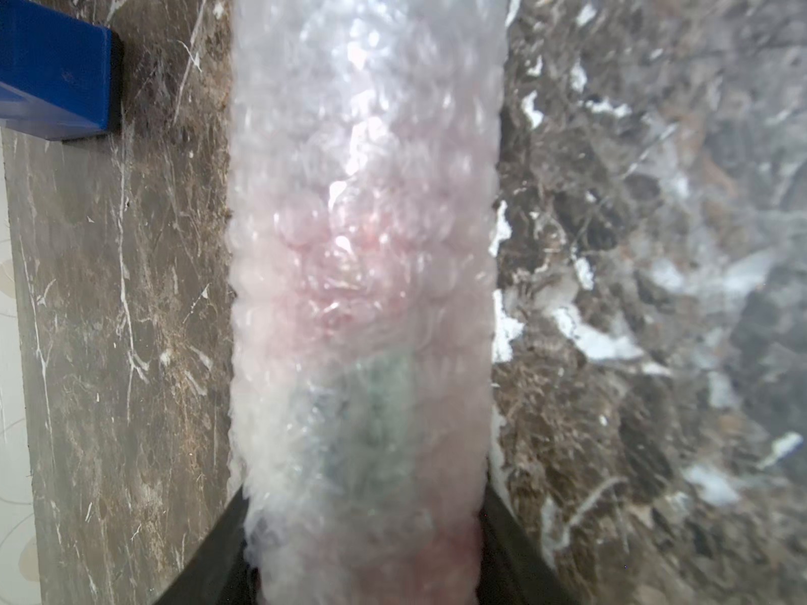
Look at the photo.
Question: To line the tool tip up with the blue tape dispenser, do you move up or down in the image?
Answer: Up

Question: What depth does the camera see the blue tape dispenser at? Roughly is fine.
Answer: 20 centimetres

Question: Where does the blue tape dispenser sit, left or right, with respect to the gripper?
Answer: Left

